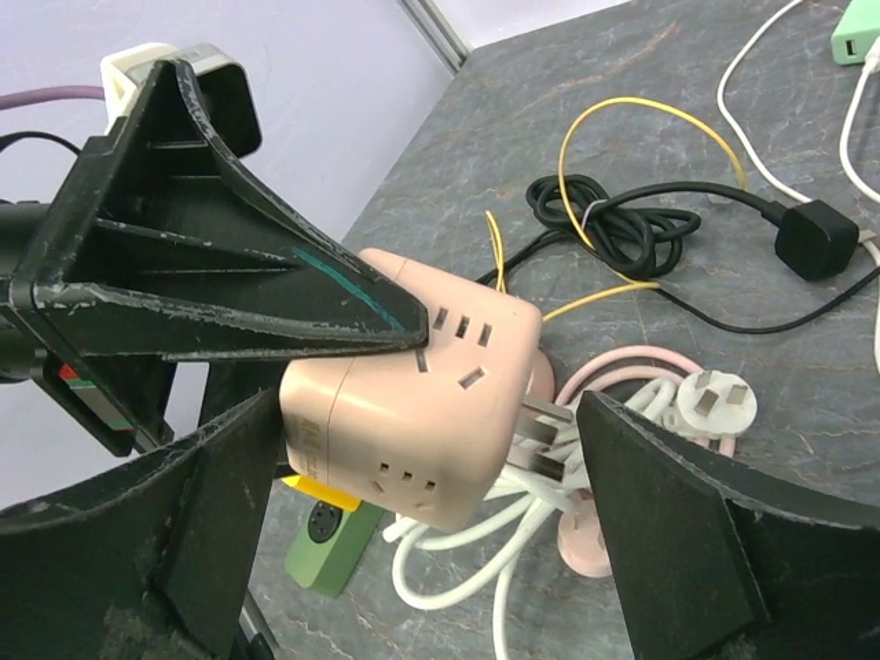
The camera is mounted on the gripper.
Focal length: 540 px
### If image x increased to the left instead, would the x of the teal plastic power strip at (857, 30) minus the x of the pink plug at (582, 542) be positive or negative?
negative

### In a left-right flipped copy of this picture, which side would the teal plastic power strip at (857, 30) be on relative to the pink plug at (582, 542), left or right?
left

